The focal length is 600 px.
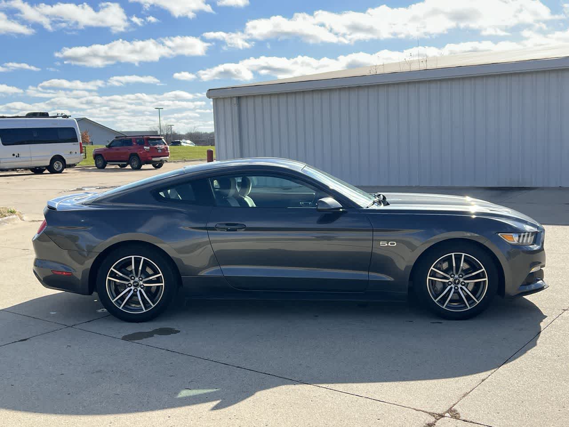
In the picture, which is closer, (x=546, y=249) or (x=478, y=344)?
(x=478, y=344)

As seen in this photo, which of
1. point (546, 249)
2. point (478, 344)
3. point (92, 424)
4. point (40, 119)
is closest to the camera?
point (92, 424)

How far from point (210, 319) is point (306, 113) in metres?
13.4

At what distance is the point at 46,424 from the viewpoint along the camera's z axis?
11.3ft

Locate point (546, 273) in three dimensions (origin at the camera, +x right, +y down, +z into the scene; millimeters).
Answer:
(2881, 663, 6629)

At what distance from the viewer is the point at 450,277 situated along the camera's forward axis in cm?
507

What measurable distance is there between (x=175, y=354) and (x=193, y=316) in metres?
0.99

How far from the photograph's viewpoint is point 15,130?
26.7m

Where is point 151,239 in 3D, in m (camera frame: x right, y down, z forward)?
(-1.15, 0.22, 5.22)

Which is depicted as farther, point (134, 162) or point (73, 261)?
point (134, 162)

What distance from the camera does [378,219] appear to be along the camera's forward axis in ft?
16.7

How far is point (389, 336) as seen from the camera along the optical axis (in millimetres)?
4805

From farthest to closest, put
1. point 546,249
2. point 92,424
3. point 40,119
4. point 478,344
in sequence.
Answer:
1. point 40,119
2. point 546,249
3. point 478,344
4. point 92,424

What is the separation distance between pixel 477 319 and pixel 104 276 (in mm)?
3249

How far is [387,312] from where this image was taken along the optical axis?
5.48 metres

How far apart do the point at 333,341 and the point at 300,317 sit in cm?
71

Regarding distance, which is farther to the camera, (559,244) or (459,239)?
(559,244)

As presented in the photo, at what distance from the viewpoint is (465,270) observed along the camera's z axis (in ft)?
16.6

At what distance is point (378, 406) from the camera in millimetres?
3561

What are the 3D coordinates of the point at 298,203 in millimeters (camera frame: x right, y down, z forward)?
(119, -88, 5270)

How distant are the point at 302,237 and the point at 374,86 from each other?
12.6 metres

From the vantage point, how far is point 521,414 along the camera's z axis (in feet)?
11.1

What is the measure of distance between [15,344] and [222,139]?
15.3 m
